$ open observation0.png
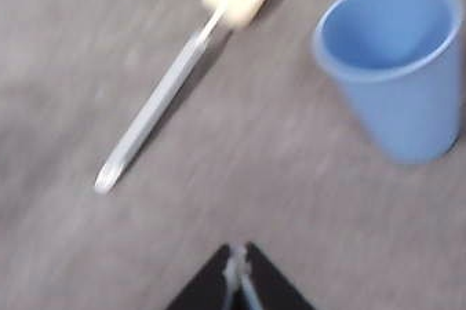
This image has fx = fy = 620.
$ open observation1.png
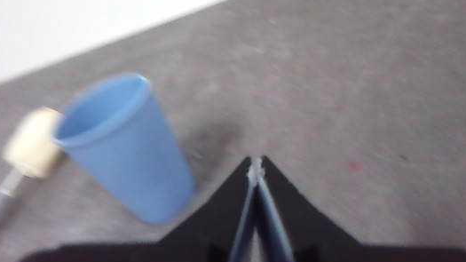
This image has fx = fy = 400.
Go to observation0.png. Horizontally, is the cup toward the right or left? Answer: right
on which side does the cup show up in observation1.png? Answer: left
